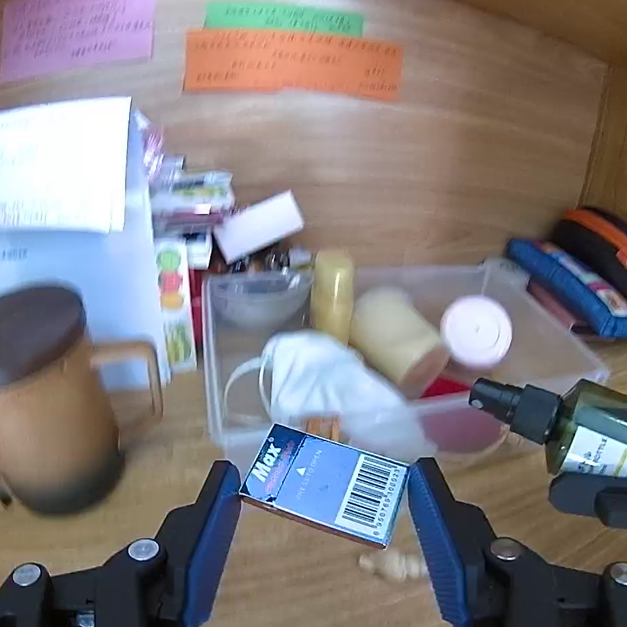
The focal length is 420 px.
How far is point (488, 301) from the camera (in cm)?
32.4
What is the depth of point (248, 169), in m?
0.360
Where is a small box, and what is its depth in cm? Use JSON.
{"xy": [326, 484], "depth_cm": 11.9}
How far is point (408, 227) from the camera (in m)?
0.451
